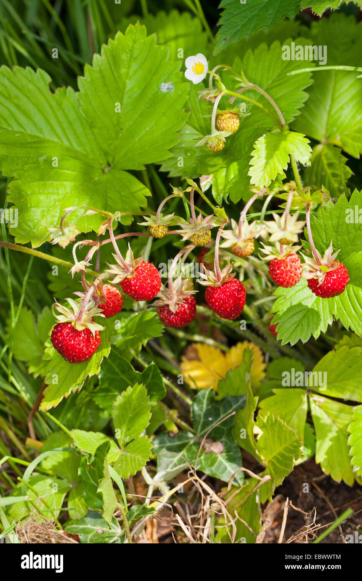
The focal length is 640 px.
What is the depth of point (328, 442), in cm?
18.4
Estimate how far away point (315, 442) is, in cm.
18.9
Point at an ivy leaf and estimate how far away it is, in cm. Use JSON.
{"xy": [192, 442], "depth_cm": 19.4}
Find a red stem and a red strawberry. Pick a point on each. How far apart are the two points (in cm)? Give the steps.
Red stem: at (310, 235), depth ≈ 15.2 cm
Red strawberry: at (75, 342), depth ≈ 15.9 cm
Offset in the image plane ≈ 6.3 cm
Depth offset = 15.9 − 15.2 = 0.7 cm
Total distance = √(offset in the image plane² + depth offset²) = √(6.3² + 0.7²) = 6.3 cm
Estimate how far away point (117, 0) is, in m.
0.23
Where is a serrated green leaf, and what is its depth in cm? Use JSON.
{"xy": [249, 125], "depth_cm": 18.0}
